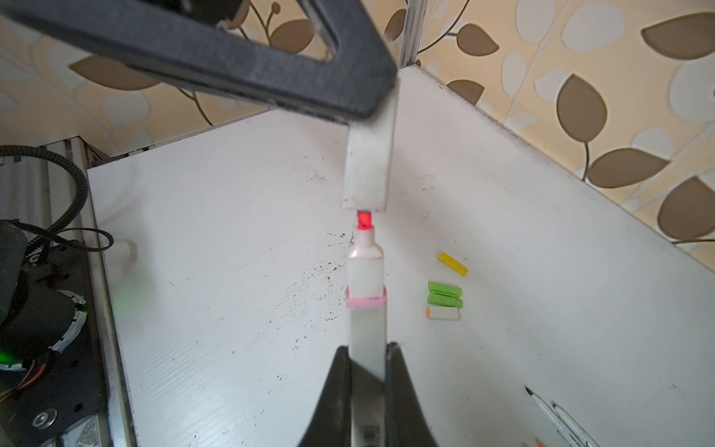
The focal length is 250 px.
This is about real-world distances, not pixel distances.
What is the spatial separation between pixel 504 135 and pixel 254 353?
576mm

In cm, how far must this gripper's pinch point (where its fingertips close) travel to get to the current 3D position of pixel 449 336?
24.2

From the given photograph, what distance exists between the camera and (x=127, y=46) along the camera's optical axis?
53 mm

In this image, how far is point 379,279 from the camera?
78 mm

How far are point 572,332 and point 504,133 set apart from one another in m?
0.38

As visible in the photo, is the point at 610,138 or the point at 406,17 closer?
the point at 610,138

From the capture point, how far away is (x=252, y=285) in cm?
31.1

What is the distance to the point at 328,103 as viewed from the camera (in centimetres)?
6.3

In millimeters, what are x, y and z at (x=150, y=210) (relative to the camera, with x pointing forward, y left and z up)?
(357, 308, 8)

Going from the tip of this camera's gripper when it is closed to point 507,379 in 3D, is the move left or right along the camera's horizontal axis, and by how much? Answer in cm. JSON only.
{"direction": "right", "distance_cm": 15.7}

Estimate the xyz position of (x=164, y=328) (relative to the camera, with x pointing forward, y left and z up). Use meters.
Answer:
(0.277, 0.224, -0.116)

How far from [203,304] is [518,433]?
36.4cm

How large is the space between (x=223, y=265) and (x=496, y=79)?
24.76 inches

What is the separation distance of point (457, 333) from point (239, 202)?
0.34 m

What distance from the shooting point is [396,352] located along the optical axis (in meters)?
0.08

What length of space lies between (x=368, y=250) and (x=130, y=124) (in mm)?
584

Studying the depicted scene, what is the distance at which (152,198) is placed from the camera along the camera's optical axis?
367 mm

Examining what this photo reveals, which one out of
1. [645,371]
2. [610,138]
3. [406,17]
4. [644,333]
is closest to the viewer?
[645,371]

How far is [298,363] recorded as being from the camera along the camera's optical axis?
0.27m

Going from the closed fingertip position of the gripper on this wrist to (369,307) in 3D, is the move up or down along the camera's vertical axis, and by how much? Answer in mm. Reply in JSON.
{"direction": "up", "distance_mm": 24}

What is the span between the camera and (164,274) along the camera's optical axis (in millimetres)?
309

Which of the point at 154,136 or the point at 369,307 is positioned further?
the point at 154,136

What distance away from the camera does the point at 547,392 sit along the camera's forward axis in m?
0.28

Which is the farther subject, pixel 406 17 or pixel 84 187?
pixel 406 17

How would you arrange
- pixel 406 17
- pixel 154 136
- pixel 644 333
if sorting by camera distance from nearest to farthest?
pixel 644 333 → pixel 154 136 → pixel 406 17

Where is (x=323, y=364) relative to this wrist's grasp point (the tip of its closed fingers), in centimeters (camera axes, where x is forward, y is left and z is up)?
(17.7, 4.5, -9.9)

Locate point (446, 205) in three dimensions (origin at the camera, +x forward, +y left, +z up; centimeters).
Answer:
(41.1, -13.1, 1.7)
